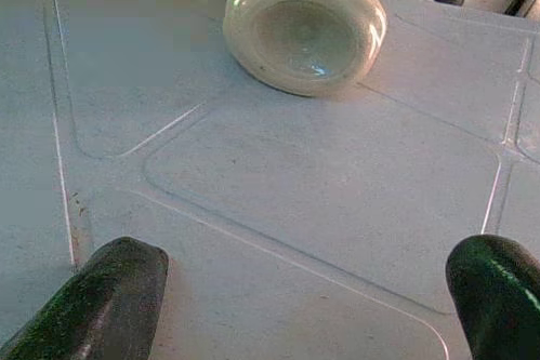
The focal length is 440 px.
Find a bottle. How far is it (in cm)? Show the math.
Pixel: (306, 39)
Endpoints: (225, 39), (382, 39)
Size in the image = 382 - 225 = 157 px
True size ≈ 6.2 cm
Depth = focal length · true size / size in the image = 440 · 6.2 / 157 = 17.4 cm
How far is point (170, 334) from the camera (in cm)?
10.0
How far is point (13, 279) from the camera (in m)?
0.098
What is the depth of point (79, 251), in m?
0.107
